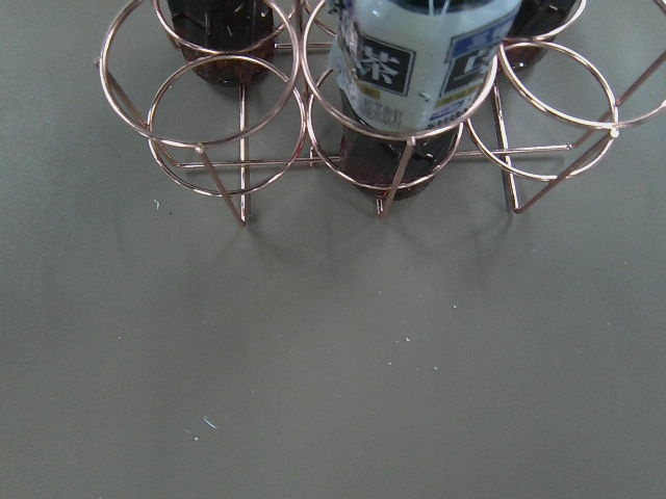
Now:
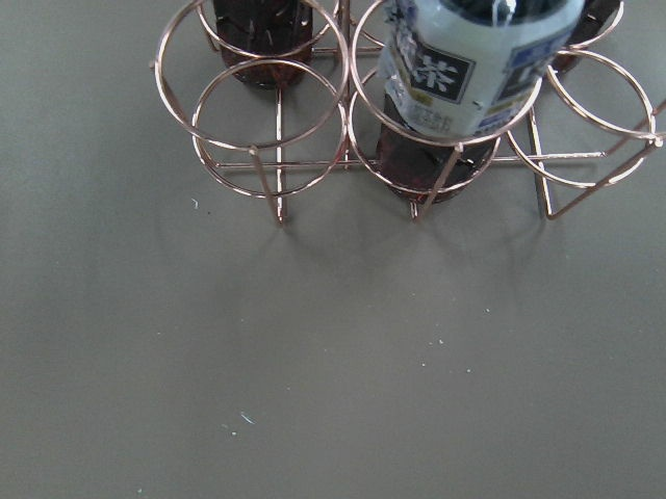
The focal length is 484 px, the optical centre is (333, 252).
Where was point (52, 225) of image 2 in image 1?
[9, 228]
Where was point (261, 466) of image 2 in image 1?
[226, 470]
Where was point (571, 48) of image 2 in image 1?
[534, 39]
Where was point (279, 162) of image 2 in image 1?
[242, 160]
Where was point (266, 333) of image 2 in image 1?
[231, 334]
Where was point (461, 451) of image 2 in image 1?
[429, 450]
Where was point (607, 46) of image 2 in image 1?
[573, 37]
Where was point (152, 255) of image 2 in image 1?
[113, 257]
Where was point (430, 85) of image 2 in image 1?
[375, 78]
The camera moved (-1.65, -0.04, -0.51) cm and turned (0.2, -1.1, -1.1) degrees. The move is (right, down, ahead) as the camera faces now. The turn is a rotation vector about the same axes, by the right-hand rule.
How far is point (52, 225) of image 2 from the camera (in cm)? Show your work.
Match in image 1: (9, 228)
Lens distortion: small
Without the rotation = (9, 228) rotated by (-0.2, 1.1, 1.1) degrees = (23, 224)
Shift in x = 23 − 52 = -29 px
Pixels from centre = 23 − 333 = -310 px
Depth = (focal length × move right − pixels from centre × move ahead) ÷ shift = (484 × (-1.65) − (-310) × (-0.51)) ÷ (-29) = (-798.6 − 158.1) ÷ (-29) = -956.7 ÷ (-29) = 33.0 cm
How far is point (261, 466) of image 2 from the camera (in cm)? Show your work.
Match in image 1: (226, 470)
Lens distortion: small
Without the rotation = (226, 470) rotated by (-0.2, 1.1, 1.1) degrees = (231, 469)
Shift in x = 231 − 261 = -30 px
Pixels from centre = 231 − 333 = -102 px
Depth = (focal length × move right − pixels from centre × move ahead) ÷ shift = (484 × (-1.65) − (-102) × (-0.51)) ÷ (-30) = (-798.6 − 52.02) ÷ (-30) = -850.62 ÷ (-30) = 28.4 cm
